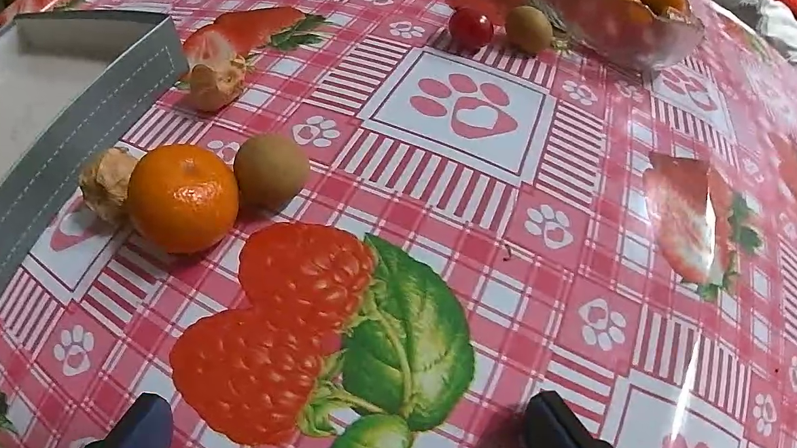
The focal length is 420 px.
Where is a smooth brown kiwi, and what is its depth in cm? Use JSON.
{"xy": [270, 170], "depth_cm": 13.0}
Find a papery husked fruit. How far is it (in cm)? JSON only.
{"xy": [107, 182], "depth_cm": 12.9}
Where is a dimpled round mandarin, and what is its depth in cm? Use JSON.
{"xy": [183, 197], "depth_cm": 11.7}
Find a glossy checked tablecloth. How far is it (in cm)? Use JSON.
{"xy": [492, 195], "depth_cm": 14.5}
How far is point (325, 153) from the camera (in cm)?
15.7
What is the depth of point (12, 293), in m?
0.137
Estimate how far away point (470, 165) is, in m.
0.151
